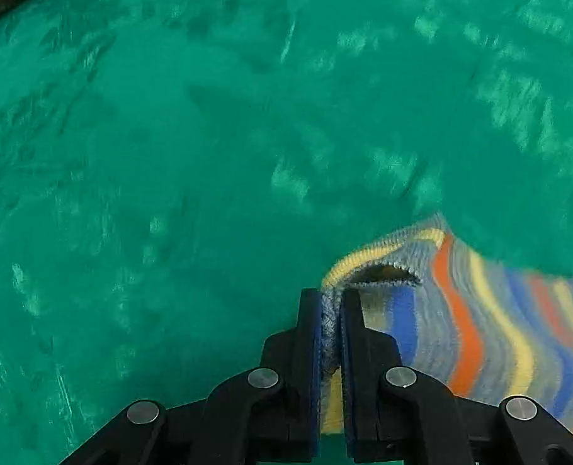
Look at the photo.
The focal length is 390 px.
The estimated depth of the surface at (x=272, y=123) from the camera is twenty-two centimetres.
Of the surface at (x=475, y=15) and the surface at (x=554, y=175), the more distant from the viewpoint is the surface at (x=475, y=15).
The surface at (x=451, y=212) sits twenty centimetres from the camera.
